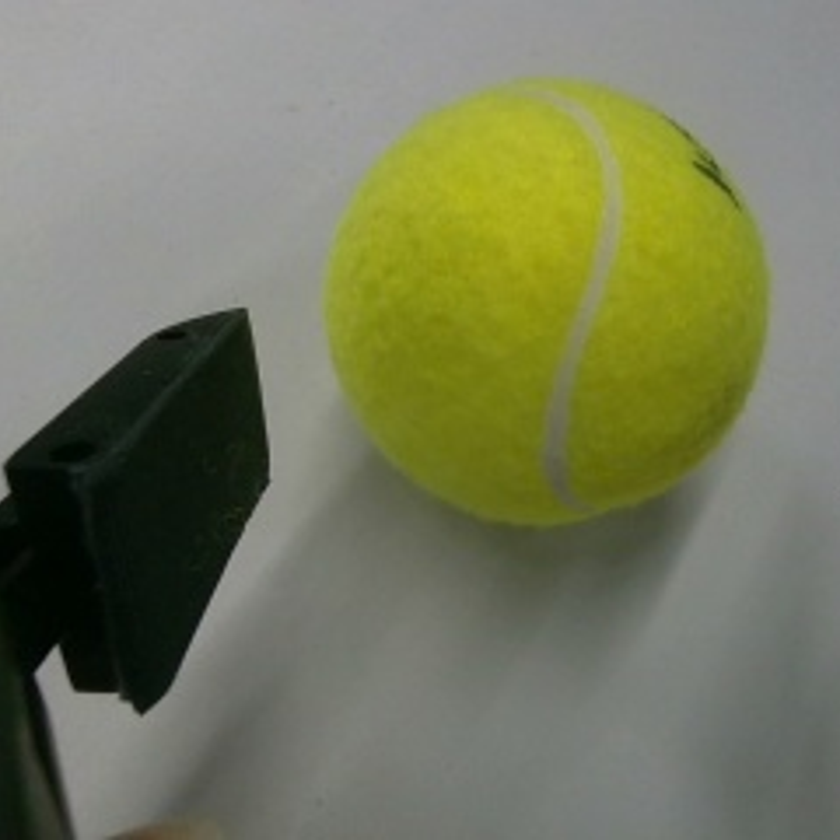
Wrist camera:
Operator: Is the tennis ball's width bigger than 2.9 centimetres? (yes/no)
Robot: Yes.
